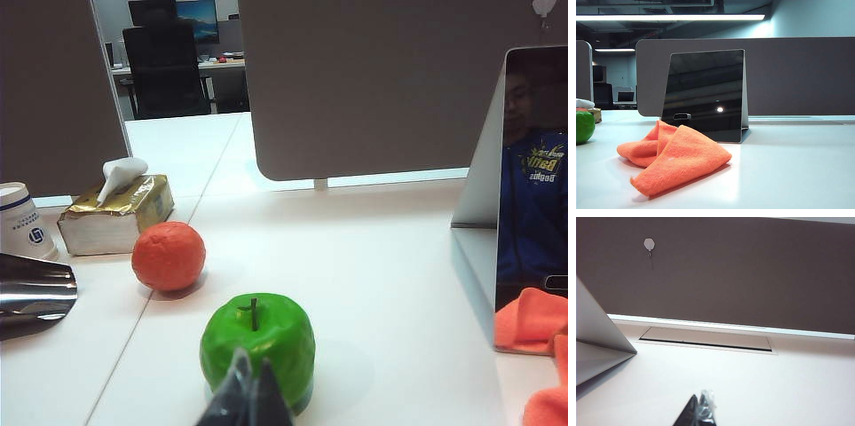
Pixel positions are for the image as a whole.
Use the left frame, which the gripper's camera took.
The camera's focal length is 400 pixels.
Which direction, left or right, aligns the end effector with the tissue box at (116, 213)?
left
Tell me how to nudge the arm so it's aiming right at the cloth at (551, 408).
right 6.6 in and down 5.6 in
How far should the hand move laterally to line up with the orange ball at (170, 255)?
left 4.3 in
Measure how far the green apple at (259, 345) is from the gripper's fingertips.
approximately 6.2 in
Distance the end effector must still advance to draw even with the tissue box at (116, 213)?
approximately 14.2 in
